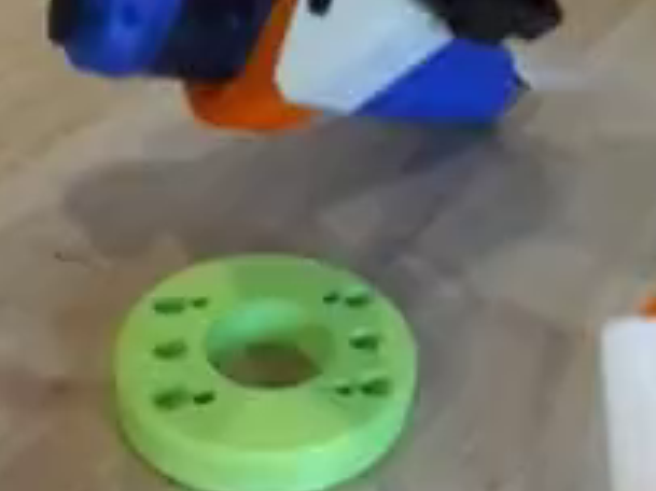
Seen from the camera, of the surface at x=311, y=285 and the surface at x=205, y=179 the further one is the surface at x=205, y=179.
The scene depth at the surface at x=547, y=156 is 47.2 cm.
The distance from the camera to the surface at x=98, y=379 is 37.1 cm.
The camera sees the surface at x=486, y=424 at a depth of 36.4 cm.
From the viewpoint of this photo, the surface at x=528, y=146 is 47.7 cm away.
The surface at x=547, y=156 and the surface at x=311, y=285 sit about 14.1 cm from each other.
The real-world distance between the surface at x=98, y=379 and the surface at x=205, y=179 is approximately 9.9 cm.
The surface at x=130, y=353 lies at roughly 35.4 cm from the camera.
